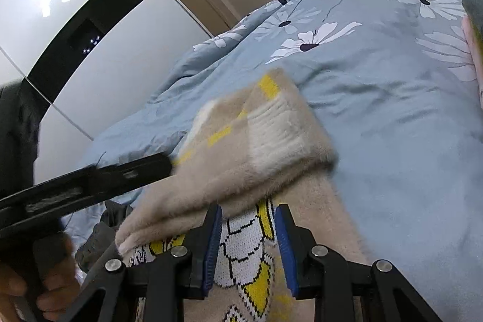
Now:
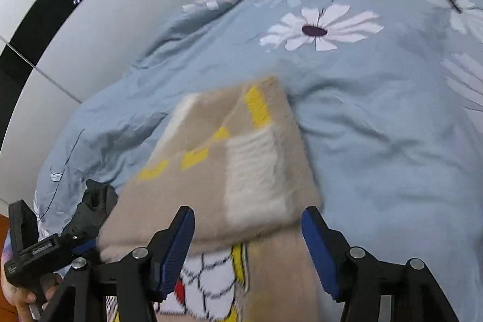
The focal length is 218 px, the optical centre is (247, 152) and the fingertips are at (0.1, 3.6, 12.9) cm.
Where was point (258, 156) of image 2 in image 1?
[275, 117]
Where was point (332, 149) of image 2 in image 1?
[335, 113]
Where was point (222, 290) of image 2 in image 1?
[250, 250]
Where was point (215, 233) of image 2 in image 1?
[241, 184]
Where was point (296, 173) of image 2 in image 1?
[310, 127]
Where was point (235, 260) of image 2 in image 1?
[262, 218]
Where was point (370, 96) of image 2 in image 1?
[358, 66]
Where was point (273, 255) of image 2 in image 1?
[299, 201]
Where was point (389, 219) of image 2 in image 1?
[394, 139]
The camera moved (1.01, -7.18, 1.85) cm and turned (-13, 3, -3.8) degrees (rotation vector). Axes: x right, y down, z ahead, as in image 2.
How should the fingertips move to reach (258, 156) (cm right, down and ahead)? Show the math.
Match in image 1: (275, 117)
Lens distortion: small
Without the rotation = (275, 117) rotated by (13, -3, 3.8) degrees = (269, 66)
Parallax in y = 66 - 156 = -90 px
Pixels from centre = 66 - 152 = -86 px
Depth = (focal length * move down - pixels from centre * move ahead) / parallax = (218 * (-7.18) - (-86) * 1.85) / (-90) = (-1565.24 - (-159.1)) / (-90) = -1406.14 / (-90) = 15.6 cm
Right of the camera = (x - centre x) * depth / focal length = (258 - 247) * 15.6 / 218 = 0.8 cm
Down from the camera = (y - centre y) * depth / focal length = (156 - 152) * 15.6 / 218 = 0.3 cm
From the fingertips = (right, down, depth) - fingertips = (0.8, 0.3, 15.6) - (0.1, 3.6, 12.9) = (0.7, -3.3, 2.7) cm
If I closed now, would that point be between the fingertips? no
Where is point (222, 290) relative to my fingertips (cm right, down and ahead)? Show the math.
Match in image 1: (250, 250)
Lens distortion: too large to triangulate
Depth by eye ~ 14.6 cm
Right of the camera ~ -2.0 cm
Down from the camera ~ 10.8 cm
From the fingertips = (right, down, depth) - fingertips = (-2.0, 10.8, 14.6) - (0.1, 3.6, 12.9) = (-2.1, 7.2, 1.7) cm
If I closed now, would that point be between the fingertips? no
